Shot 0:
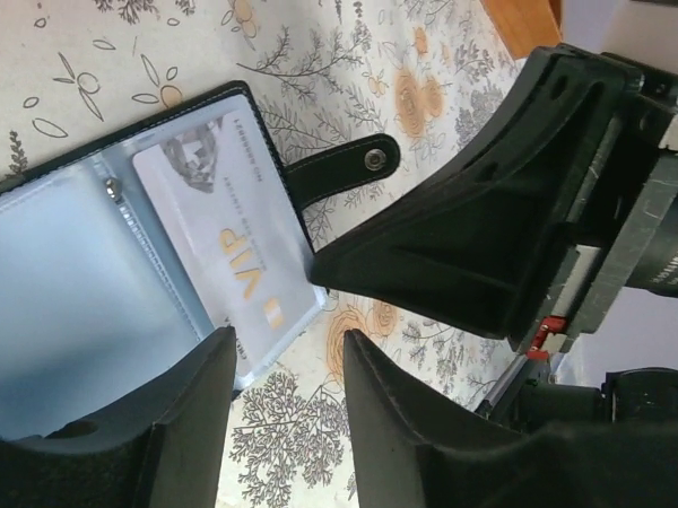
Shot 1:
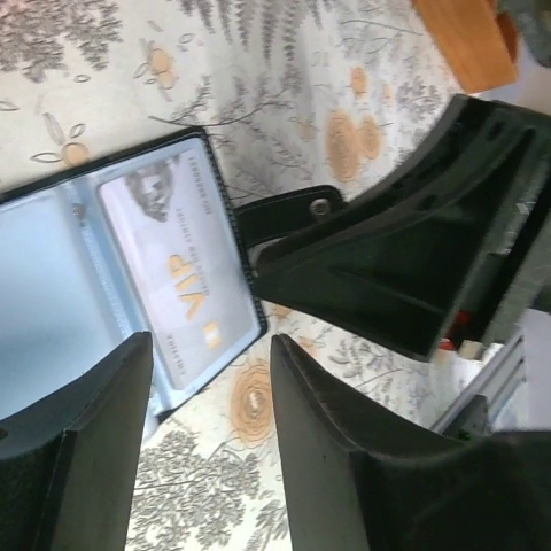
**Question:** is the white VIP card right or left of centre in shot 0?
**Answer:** left

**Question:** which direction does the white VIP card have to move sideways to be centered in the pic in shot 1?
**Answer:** right

